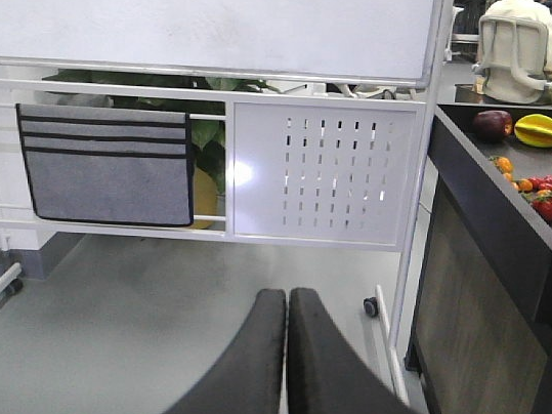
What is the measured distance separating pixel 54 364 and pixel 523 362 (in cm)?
121.3

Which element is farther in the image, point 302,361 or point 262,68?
point 262,68

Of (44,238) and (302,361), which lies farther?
(44,238)

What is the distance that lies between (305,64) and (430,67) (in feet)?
0.89

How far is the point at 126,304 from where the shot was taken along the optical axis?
170.3 cm

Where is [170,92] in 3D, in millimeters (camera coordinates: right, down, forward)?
(-238, -258, 1148)

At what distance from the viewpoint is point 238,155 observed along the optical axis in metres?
1.22

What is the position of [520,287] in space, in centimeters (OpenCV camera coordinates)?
(32.5, 10.7, 67.4)

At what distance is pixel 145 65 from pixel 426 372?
992 millimetres

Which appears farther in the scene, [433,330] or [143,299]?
[143,299]

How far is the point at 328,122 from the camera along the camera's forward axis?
3.825 feet

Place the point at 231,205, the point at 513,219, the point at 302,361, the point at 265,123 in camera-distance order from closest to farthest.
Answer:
the point at 302,361 < the point at 513,219 < the point at 265,123 < the point at 231,205

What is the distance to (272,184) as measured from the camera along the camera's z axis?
1243mm

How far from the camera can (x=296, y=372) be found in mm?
94

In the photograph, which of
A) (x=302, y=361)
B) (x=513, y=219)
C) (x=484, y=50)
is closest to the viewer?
(x=302, y=361)

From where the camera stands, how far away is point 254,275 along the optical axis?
1.90 metres

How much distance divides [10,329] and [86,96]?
799mm

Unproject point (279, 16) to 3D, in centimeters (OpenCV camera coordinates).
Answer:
(0.6, -40.5, 107.9)

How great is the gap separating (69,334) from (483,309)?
1.20 m

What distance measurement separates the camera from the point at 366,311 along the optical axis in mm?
1693

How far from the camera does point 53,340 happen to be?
5.022ft

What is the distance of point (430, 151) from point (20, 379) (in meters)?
1.21

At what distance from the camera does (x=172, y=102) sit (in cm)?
126.9
